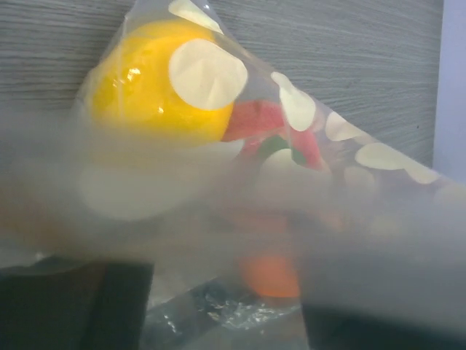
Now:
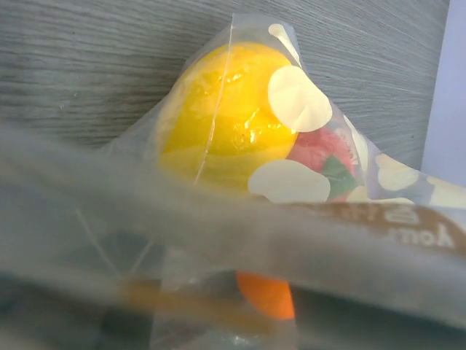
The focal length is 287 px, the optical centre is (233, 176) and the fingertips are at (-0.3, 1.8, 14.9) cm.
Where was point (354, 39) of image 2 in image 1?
[335, 40]
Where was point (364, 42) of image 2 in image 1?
[347, 41]
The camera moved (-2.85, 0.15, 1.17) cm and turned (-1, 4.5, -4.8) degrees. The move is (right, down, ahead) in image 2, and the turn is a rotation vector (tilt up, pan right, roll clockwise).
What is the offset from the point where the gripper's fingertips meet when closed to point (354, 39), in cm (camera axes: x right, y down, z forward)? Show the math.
Match in image 1: (335, 40)
Lens distortion: small
Corrected for the turn = (335, 40) rotated by (1, -4.5, 4.8) degrees = (322, 45)
Parallax in x = 322 - 354 = -32 px
Pixels from centre = 322 - 233 = 89 px
Depth = (focal length * move right - pixels from centre * move ahead) / parallax = (287 * (-2.85) - 89 * 1.17) / (-32) = (-817.95 - 104.13) / (-32) = -922.08 / (-32) = 28.8 cm
Right of the camera: about 12.3 cm
Down from the camera: about -14.0 cm
From the fingertips = (right, down, depth) - fingertips = (12.3, -14.0, 28.8) - (-0.3, 1.8, 14.9) = (12.6, -15.8, 13.9) cm
Is that point where the fingertips would close? no
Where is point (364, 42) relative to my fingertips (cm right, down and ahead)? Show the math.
Match in image 1: (347, 41)
Lens distortion: small
Corrected for the turn = (347, 41) rotated by (1, -4.5, 4.8) degrees = (333, 48)
Parallax in x = 333 - 364 = -31 px
Pixels from centre = 333 - 233 = 100 px
Depth = (focal length * move right - pixels from centre * move ahead) / parallax = (287 * (-2.85) - 100 * 1.17) / (-31) = (-817.95 - 117) / (-31) = -934.95 / (-31) = 30.2 cm
Right of the camera: about 13.9 cm
Down from the camera: about -14.3 cm
From the fingertips = (right, down, depth) - fingertips = (13.9, -14.3, 30.2) - (-0.3, 1.8, 14.9) = (14.2, -16.1, 15.3) cm
Is that point where the fingertips would close? no
